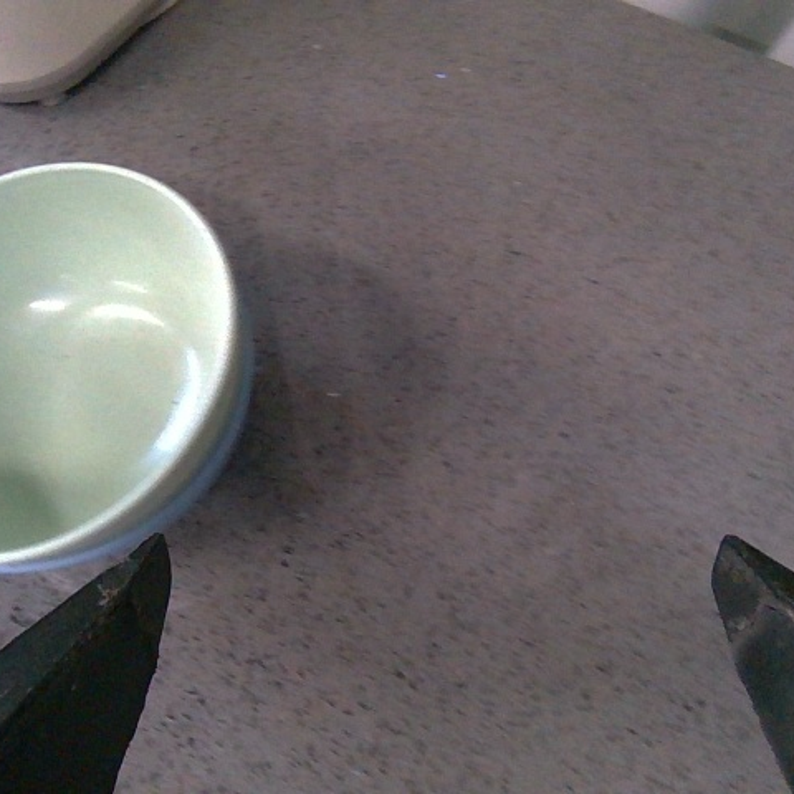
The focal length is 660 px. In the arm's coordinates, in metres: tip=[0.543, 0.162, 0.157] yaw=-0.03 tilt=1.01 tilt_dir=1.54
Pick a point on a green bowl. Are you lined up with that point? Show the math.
Green bowl: at (28, 356)
Going straight down, the gripper lands at: (390, 667)
Offset right in the image ≈ -0.146 m
Offset up in the image ≈ 0.110 m
Image right, in the arm's axes = (cos(yaw), sin(yaw)) = (cos(-0.03), sin(-0.03)) = (1.000, -0.030)
Image up, in the arm's axes = (-sin(yaw), cos(yaw)) = (0.030, 1.000)
Move = offset right × image right + offset up × image up = -0.146 × (1.000, -0.030) + 0.110 × (0.030, 1.000) = (-0.143, 0.114) m
Target = tip + move = (0.543, 0.162) + (-0.143, 0.114) = (0.400, 0.276) m
Distance to move = √((-0.143)² + 0.114²) = 0.183 m
Lined up (within 0.02 m)? 0.183 ≥ 0.02, so no
